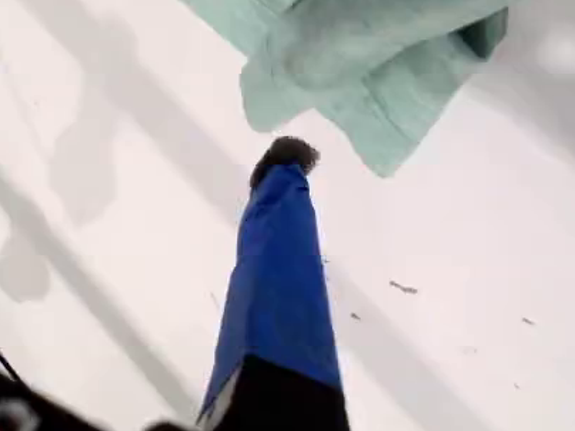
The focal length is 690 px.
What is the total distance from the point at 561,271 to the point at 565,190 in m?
0.031

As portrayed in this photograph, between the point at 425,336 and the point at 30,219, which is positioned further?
the point at 30,219

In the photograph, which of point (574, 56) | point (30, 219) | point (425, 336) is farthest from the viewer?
point (30, 219)

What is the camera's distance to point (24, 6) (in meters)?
0.312

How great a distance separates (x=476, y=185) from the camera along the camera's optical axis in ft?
0.799

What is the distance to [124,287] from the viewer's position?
1.258ft

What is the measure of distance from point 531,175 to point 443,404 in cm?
11.7

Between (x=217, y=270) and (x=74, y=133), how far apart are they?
9.8 cm

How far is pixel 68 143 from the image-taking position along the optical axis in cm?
34.6

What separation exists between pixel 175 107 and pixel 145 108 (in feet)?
0.058

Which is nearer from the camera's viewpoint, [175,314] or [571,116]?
[571,116]

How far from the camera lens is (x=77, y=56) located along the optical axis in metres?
0.310

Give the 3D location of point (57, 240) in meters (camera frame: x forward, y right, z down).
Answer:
(0.394, -0.132, 0.014)

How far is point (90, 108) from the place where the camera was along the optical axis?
324mm

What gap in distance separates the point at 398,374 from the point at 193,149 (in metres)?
0.133

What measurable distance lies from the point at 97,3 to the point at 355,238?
146mm

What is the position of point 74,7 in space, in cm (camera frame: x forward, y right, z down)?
(29.7, -9.2, -9.0)

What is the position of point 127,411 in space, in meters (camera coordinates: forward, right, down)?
(0.454, -0.105, 0.129)

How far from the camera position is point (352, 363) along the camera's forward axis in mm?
317

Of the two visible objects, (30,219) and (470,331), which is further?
(30,219)

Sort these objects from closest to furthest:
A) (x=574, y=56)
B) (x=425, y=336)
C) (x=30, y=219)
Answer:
(x=574, y=56) < (x=425, y=336) < (x=30, y=219)

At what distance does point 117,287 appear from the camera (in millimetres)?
387

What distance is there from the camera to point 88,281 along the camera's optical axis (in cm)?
39.9
